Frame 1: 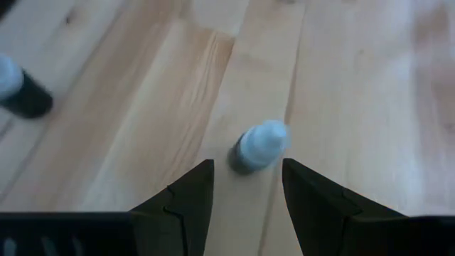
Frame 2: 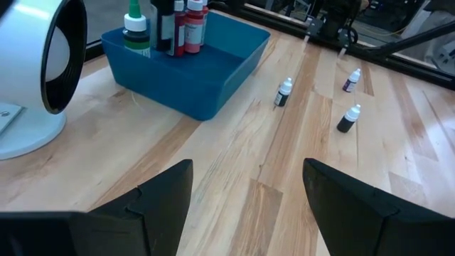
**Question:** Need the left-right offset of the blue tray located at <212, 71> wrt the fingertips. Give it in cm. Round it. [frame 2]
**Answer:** Left: 4cm.

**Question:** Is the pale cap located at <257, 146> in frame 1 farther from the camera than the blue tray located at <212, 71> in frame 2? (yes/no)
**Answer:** No.

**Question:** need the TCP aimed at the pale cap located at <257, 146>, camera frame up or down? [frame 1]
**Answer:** Up.

